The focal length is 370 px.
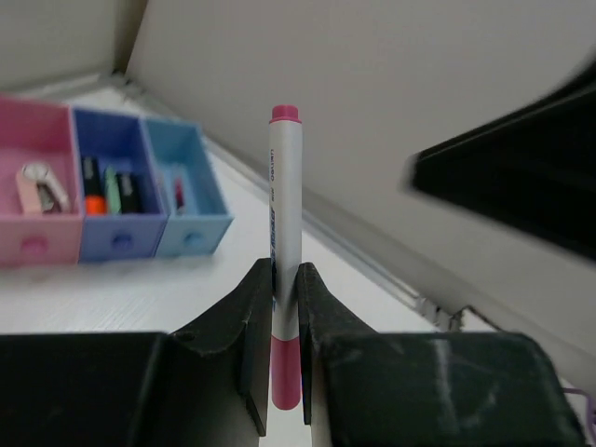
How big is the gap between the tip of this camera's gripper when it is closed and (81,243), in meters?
0.29

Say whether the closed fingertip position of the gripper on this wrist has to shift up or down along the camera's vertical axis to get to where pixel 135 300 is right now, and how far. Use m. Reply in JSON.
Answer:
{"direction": "down", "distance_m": 0.059}

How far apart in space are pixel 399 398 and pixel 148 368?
2.4 cm

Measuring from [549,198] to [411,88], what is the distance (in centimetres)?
41.1

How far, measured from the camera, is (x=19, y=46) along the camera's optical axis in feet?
1.46

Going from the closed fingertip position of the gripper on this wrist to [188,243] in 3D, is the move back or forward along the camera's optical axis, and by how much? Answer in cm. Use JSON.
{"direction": "forward", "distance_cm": 26.6}

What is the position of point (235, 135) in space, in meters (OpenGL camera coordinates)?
(-0.114, 0.162, -0.631)

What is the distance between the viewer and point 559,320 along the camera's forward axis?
596 millimetres

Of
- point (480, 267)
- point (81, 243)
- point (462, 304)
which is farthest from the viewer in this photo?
point (462, 304)

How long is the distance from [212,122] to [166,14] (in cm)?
17.5

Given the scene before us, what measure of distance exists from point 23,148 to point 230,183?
0.26 m

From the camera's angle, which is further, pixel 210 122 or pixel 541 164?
pixel 210 122

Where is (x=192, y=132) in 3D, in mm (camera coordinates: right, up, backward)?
(-148, 131, -497)

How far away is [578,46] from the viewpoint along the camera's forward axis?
41.3 cm

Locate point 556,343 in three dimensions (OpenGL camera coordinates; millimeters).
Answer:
(440, -197, -619)

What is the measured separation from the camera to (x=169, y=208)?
0.47 meters

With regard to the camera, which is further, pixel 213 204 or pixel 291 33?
pixel 291 33

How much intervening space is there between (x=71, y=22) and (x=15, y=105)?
183mm

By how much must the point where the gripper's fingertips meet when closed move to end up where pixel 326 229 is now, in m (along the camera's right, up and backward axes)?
(0.049, 0.015, -0.466)

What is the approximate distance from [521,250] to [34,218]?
0.62m

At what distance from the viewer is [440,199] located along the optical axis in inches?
5.81

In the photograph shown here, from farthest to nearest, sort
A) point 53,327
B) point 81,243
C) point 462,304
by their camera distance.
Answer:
point 462,304 → point 81,243 → point 53,327

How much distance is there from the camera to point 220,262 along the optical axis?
46.1cm

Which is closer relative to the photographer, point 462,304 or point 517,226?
point 517,226

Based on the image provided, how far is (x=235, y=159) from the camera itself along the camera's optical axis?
2.021 feet

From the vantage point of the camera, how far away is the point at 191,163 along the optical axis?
0.51 m

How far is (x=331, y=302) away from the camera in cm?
9.8
